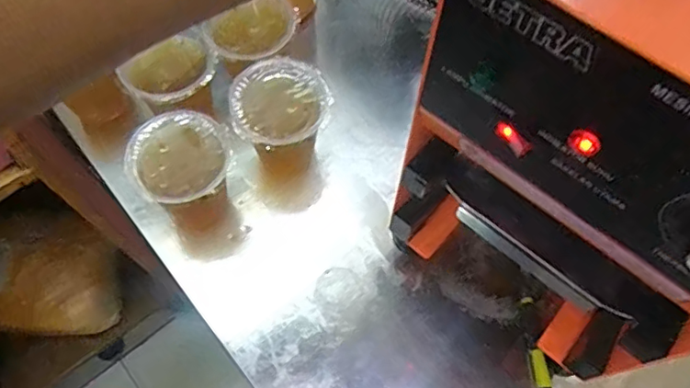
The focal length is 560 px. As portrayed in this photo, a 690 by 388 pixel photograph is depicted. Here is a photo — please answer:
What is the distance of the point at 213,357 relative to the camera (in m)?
1.304

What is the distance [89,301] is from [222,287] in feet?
1.739

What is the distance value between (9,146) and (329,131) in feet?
1.168

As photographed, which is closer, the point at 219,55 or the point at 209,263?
the point at 219,55

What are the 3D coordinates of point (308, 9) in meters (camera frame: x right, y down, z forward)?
(-0.044, -0.220, 0.663)

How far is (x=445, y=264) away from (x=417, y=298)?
4.4 centimetres

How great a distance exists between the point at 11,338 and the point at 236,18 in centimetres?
87.6

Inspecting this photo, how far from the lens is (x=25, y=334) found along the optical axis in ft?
3.533

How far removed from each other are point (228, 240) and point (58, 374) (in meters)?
0.801

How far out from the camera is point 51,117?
58.3cm

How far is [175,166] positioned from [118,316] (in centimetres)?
77.6

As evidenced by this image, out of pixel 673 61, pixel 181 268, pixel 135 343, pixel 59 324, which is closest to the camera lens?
pixel 673 61

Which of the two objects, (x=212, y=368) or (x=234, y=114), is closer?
(x=234, y=114)

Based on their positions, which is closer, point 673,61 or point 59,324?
point 673,61

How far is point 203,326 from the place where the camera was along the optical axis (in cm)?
129.9

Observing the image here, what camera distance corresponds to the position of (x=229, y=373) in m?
1.302

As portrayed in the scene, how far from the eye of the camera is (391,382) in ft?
1.664

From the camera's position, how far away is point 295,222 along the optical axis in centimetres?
71.0

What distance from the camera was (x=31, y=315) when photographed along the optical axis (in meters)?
1.066

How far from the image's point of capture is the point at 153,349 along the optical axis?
1.306 meters

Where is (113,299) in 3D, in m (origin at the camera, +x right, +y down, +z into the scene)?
(-0.456, 0.207, 1.106)

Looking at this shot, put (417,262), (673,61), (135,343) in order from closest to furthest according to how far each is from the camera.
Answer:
(673,61) → (417,262) → (135,343)

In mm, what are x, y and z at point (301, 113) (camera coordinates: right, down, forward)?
(-39, -73, 508)
